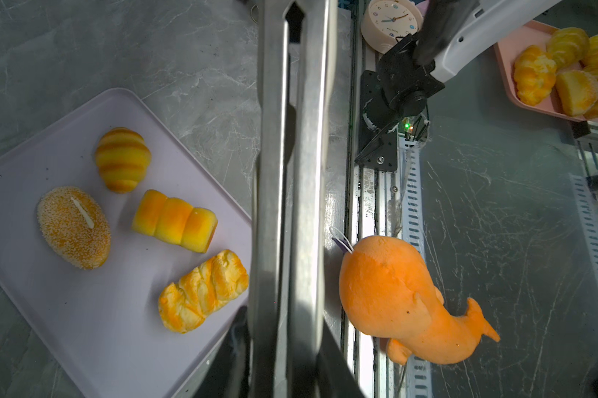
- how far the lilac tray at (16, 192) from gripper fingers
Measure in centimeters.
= 43.9
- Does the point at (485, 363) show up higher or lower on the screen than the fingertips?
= lower
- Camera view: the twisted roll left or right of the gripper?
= left
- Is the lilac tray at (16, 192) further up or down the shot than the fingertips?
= up
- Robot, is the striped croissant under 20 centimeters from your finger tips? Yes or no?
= no
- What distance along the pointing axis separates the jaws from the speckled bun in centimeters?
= 18.2
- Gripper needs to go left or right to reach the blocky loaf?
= left
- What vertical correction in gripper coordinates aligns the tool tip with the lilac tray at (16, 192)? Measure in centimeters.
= 8.0 down
